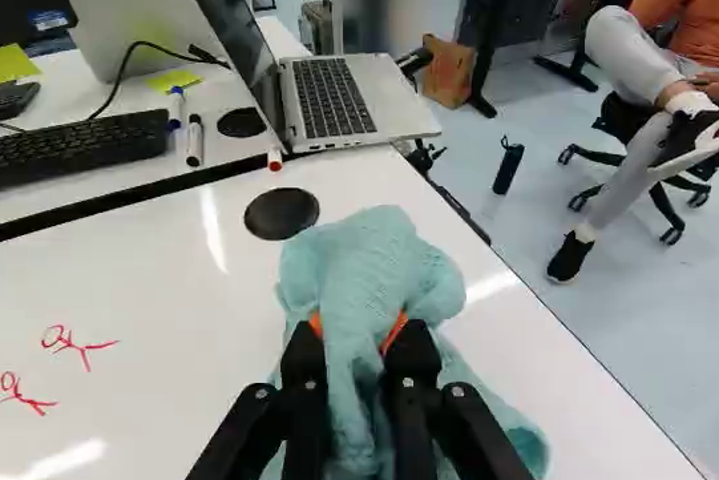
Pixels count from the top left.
<question>Give me the direct distance from the towel at [358, 270] to the keyboard at [334, 108]. Give it in centimetres.</question>
<answer>44</answer>
<question>Planning a pinch grasp on the black disc at [281, 212]: how wide is it? Give it in centimetres.</question>
<answer>9</answer>
<question>Who's closer to the camera, the black disc at [281, 212] or the towel?</question>
<answer>towel</answer>
